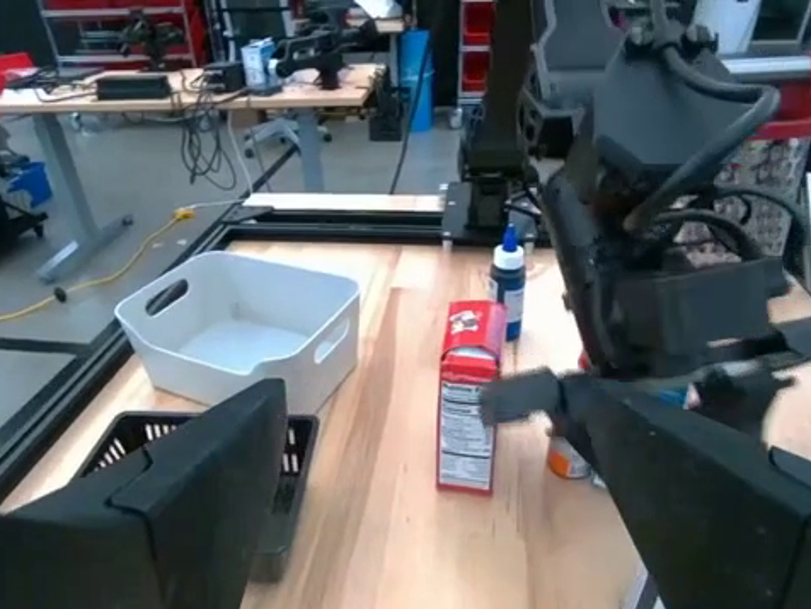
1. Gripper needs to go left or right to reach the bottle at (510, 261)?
Right
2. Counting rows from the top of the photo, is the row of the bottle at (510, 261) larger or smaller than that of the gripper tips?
Smaller
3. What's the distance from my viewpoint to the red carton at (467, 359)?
34.2 centimetres
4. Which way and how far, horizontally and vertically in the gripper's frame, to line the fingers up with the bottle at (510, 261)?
Right by 10.0 centimetres / down by 7.7 centimetres
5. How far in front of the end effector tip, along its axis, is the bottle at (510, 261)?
40.7 centimetres
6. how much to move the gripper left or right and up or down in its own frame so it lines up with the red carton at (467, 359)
Right by 3.6 centimetres / down by 8.9 centimetres
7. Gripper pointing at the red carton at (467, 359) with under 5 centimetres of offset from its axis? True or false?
False
